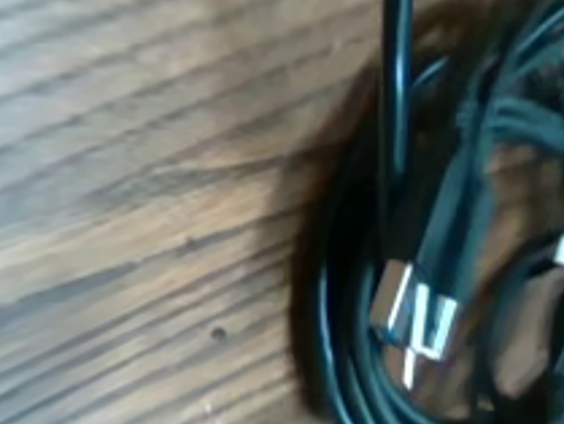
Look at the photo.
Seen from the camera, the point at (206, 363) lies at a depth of 0.17 metres.
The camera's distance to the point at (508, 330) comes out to 0.23 metres.
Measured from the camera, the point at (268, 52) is 0.17 metres away.
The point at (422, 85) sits 0.18 metres from the camera.
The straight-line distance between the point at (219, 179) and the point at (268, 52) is 0.03 metres.
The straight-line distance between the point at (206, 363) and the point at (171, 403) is 0.01 metres.
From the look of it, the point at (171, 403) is 0.17 metres from the camera.
